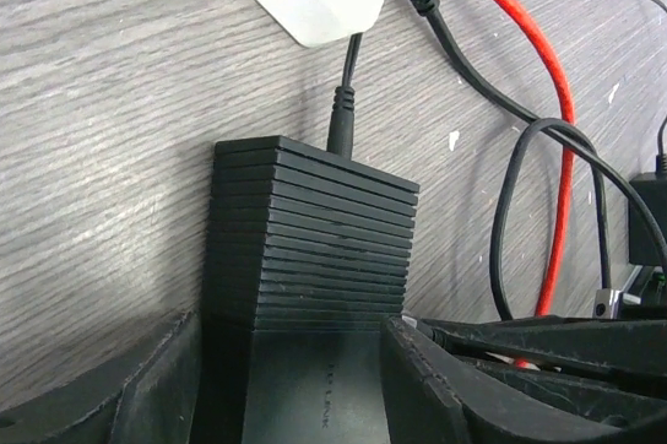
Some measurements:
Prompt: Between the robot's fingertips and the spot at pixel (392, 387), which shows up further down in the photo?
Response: the spot at pixel (392, 387)

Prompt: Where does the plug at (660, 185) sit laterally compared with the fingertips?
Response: 28.9 cm right

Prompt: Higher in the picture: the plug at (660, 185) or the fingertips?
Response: the plug at (660, 185)

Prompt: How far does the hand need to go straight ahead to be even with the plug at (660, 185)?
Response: 23.1 cm

